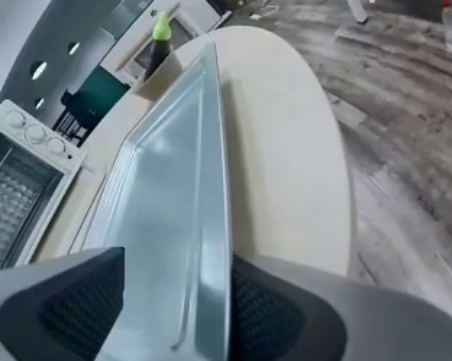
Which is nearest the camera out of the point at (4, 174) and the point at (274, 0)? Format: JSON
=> {"estimate": "point at (4, 174)"}
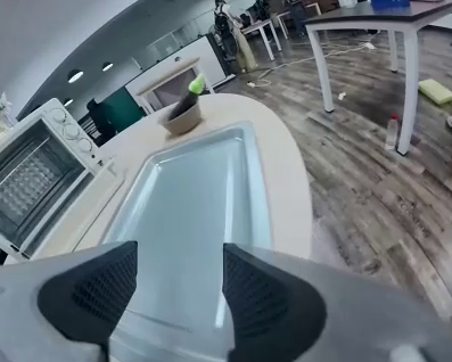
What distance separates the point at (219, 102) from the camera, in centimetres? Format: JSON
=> {"estimate_cm": 42.3}
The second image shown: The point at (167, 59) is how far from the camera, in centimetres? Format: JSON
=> {"estimate_cm": 243.0}
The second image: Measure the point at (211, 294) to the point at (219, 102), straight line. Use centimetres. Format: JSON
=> {"estimate_cm": 41.5}
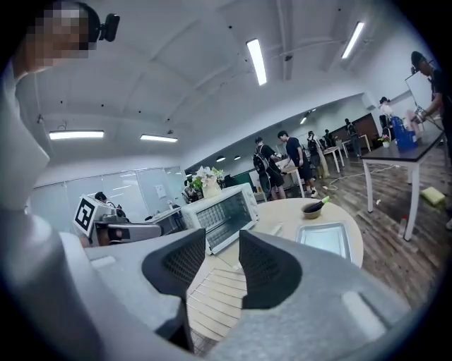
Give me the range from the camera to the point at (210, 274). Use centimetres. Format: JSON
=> {"estimate_cm": 35.9}
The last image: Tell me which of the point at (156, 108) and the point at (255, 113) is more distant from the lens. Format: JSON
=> {"estimate": "point at (255, 113)"}
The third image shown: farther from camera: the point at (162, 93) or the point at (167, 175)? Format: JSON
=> {"estimate": "point at (167, 175)"}
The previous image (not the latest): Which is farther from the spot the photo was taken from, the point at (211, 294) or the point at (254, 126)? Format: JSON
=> {"estimate": "point at (254, 126)"}
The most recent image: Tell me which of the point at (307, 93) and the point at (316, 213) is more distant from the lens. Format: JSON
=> {"estimate": "point at (307, 93)"}
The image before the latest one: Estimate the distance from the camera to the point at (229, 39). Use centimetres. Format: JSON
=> {"estimate_cm": 258.9}
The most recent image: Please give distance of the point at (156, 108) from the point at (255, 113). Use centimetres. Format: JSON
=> {"estimate_cm": 319.1}
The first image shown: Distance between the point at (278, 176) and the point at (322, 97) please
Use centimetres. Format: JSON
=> {"estimate_cm": 6.2}
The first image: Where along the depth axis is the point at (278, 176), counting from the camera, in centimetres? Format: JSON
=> {"estimate_cm": 13.0}
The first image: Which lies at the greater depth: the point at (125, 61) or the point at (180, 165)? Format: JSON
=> {"estimate": "point at (125, 61)"}
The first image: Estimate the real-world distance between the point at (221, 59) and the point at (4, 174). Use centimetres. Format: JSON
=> {"estimate_cm": 74.2}
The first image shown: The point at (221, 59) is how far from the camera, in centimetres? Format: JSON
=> {"estimate_cm": 27.8}
